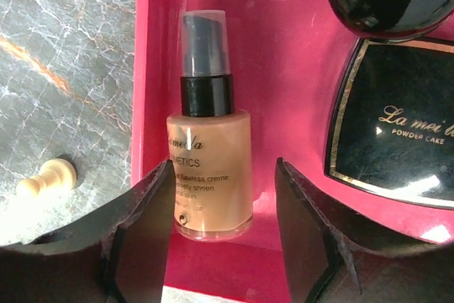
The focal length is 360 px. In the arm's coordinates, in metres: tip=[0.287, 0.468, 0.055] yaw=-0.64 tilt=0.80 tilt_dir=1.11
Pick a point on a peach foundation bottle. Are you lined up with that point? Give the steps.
Peach foundation bottle: at (208, 130)
Spot straight below the gripper: (224, 169)
Offset right in the image ~ -0.005 m
Offset up in the image ~ 0.016 m
Image right, in the arm's axes = (cos(yaw), sin(yaw)) = (cos(-0.64), sin(-0.64)) = (0.802, -0.597)
Image up, in the arm's axes = (-sin(yaw), cos(yaw)) = (0.597, 0.802)
Move = offset right * image right + offset up * image up = -0.005 * (0.802, -0.597) + 0.016 * (0.597, 0.802) = (0.006, 0.016) m
Goal = tip + move = (0.287, 0.468) + (0.006, 0.016) = (0.293, 0.484) m
Length of the move = sqrt(0.006**2 + 0.016**2) = 0.017 m
Lined up (within 0.02 m)? 0.017 < 0.02, so yes
